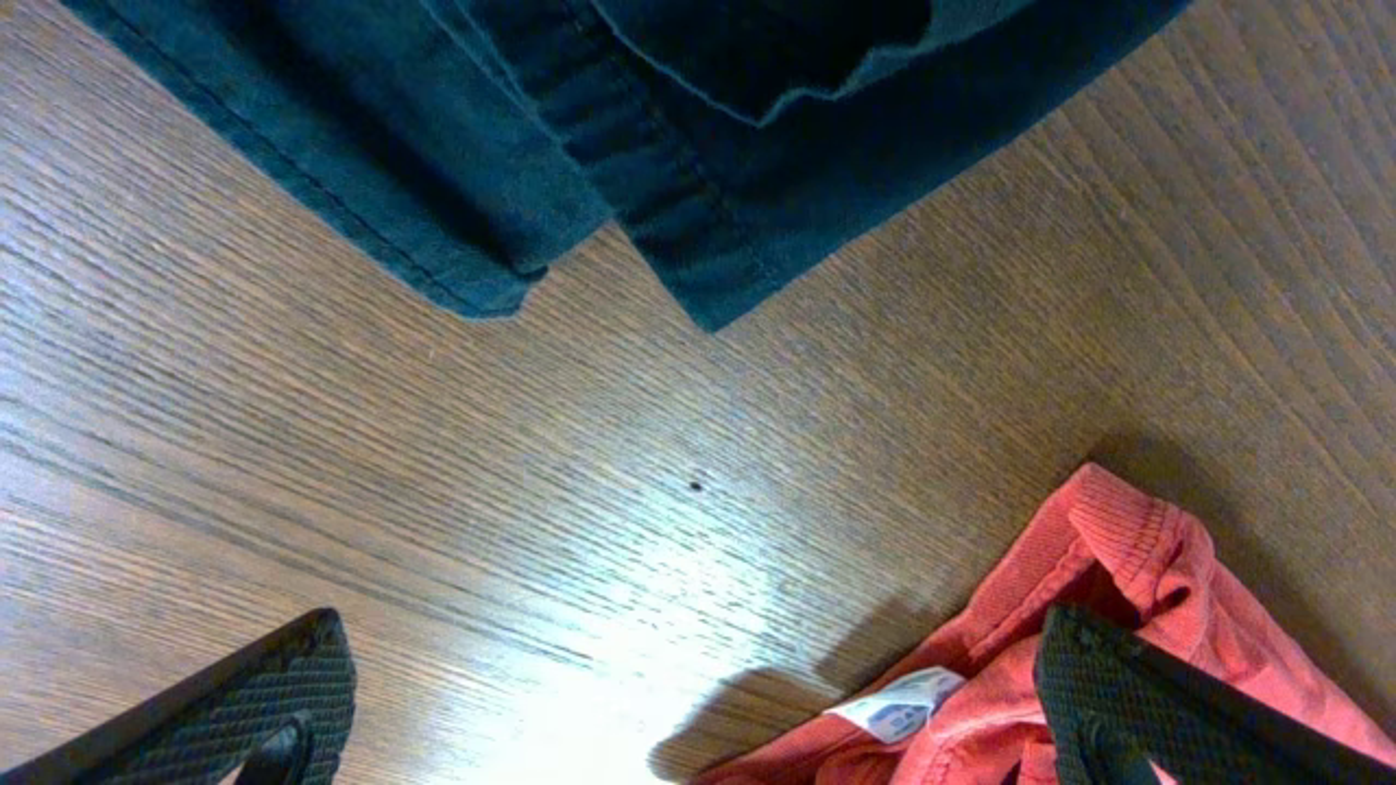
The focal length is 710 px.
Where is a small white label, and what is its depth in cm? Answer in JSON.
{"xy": [888, 711], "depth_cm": 20.3}
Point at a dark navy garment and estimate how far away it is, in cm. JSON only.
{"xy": [476, 127], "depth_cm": 9.0}
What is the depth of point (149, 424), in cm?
13.6
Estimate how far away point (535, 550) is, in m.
0.165
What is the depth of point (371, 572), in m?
0.162
